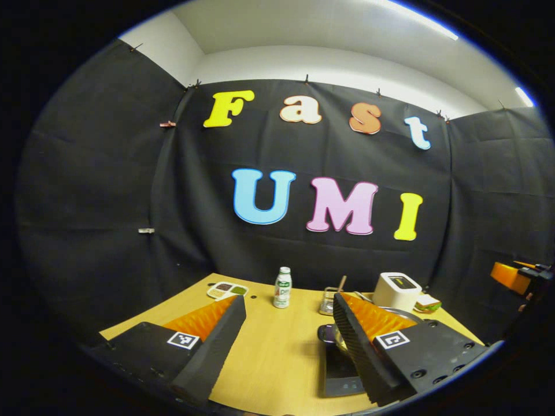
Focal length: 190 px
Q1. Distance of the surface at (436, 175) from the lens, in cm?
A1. 79.2 centimeters

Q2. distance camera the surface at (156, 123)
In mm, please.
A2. 887 millimeters

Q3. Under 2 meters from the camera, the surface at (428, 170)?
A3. yes

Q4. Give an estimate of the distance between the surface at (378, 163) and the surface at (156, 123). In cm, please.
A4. 137.6 centimeters

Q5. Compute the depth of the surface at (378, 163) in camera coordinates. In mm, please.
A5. 855 millimeters

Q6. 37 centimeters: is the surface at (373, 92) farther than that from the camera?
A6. yes

